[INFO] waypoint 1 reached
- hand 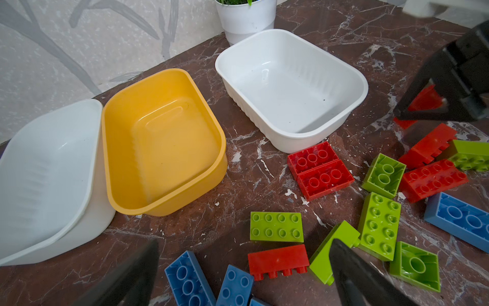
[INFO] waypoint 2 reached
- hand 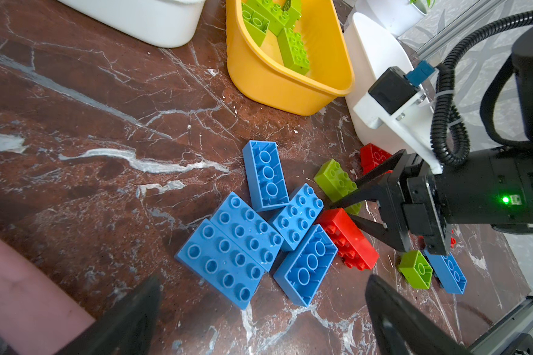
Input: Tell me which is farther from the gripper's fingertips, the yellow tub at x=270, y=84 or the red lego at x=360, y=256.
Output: The yellow tub.
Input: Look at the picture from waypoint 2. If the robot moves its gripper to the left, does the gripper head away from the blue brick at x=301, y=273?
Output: Yes.
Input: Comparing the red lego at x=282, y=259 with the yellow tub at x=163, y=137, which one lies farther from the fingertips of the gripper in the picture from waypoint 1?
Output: The yellow tub.
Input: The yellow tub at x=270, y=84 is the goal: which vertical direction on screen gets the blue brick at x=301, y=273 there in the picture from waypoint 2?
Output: Up.
